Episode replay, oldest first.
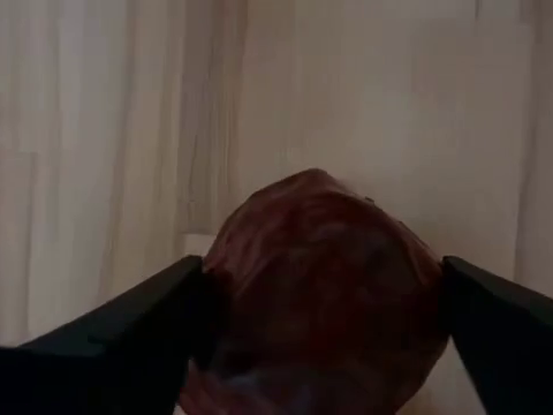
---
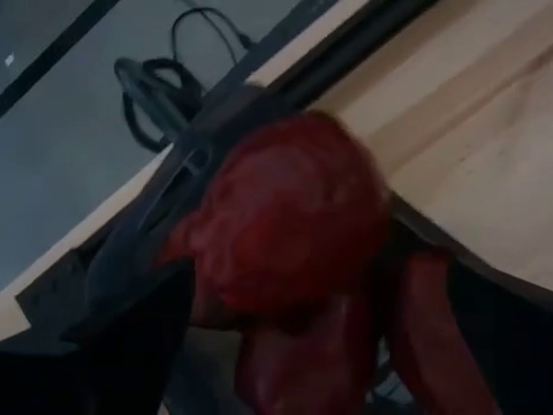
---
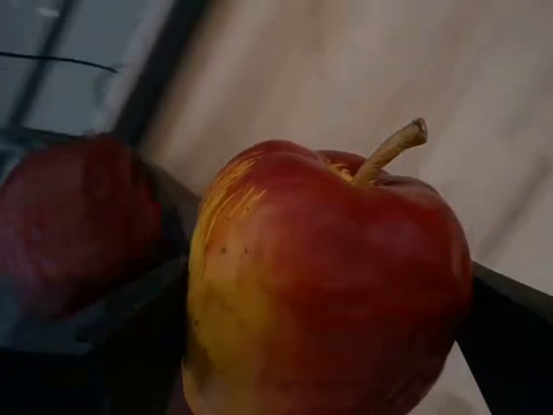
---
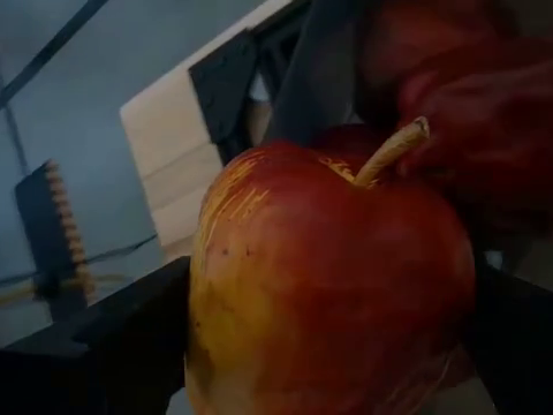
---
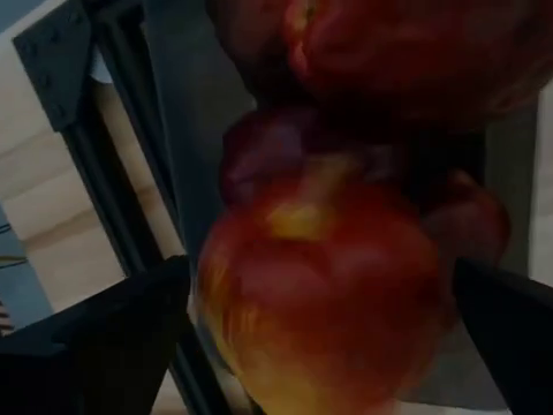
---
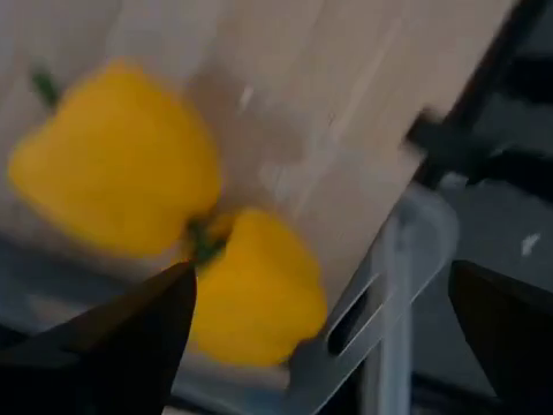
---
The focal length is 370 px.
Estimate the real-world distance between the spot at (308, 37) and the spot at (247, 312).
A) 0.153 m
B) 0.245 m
A

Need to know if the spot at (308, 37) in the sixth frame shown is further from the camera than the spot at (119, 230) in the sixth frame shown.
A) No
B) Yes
B

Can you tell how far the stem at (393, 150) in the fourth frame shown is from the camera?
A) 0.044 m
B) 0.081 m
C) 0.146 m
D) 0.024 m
B

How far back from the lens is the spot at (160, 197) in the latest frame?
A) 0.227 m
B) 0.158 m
B

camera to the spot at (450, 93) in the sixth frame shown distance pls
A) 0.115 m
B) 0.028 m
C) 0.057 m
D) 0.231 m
D

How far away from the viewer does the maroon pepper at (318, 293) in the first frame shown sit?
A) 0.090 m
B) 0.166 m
A

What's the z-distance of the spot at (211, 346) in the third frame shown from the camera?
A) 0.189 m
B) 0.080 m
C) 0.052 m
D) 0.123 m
B

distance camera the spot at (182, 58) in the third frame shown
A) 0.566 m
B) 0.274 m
B

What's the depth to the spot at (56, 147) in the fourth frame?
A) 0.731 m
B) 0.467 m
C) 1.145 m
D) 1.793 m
D

